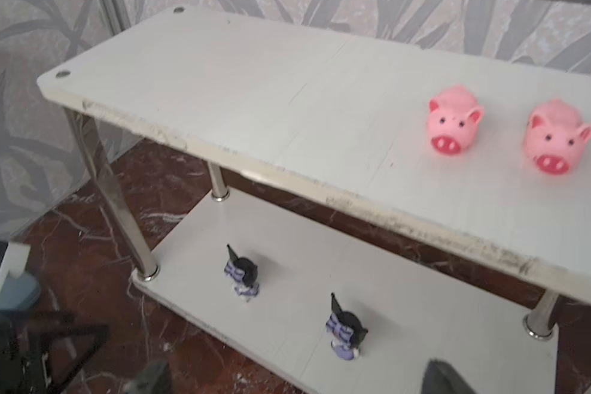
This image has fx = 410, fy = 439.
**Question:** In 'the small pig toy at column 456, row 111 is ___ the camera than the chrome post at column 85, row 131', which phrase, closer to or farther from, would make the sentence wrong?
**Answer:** farther from

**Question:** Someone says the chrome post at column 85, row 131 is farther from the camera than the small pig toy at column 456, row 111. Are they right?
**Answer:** yes

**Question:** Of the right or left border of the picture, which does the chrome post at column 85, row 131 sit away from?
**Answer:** right

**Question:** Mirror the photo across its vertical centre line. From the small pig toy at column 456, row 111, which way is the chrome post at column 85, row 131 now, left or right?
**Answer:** right

